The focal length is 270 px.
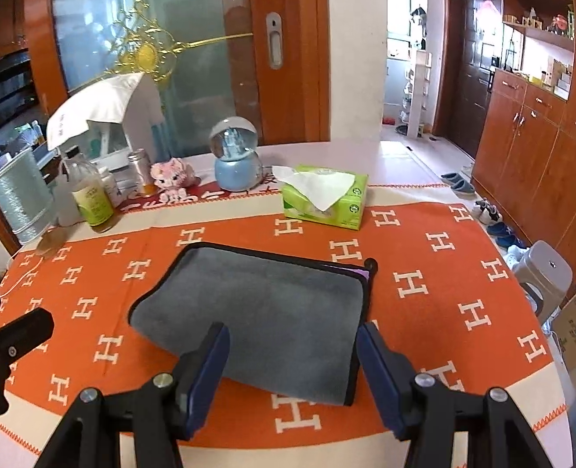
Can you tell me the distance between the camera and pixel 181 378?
7.7cm

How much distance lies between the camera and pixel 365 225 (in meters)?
0.454

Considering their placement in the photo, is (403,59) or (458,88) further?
(403,59)

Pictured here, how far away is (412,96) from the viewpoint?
8.020ft

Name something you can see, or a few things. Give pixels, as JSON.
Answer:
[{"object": "stool", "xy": [545, 271]}]

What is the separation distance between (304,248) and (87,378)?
0.390 m

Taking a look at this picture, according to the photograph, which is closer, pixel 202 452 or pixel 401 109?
pixel 202 452

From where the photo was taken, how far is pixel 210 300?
1.126 ft

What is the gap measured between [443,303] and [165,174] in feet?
1.869

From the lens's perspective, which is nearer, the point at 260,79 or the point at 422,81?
the point at 260,79

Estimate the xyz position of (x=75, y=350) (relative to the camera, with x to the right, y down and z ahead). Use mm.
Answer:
(-328, 168, 287)

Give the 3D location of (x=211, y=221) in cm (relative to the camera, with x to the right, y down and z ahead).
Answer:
(-14.3, -2.5, 49.1)

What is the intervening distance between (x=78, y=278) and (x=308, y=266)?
0.437 meters

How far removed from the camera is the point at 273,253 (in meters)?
0.418

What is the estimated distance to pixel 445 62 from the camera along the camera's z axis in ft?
7.186

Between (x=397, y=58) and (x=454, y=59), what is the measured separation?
71.1 cm

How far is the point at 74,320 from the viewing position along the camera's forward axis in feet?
1.076

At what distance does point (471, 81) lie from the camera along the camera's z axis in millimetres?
2065
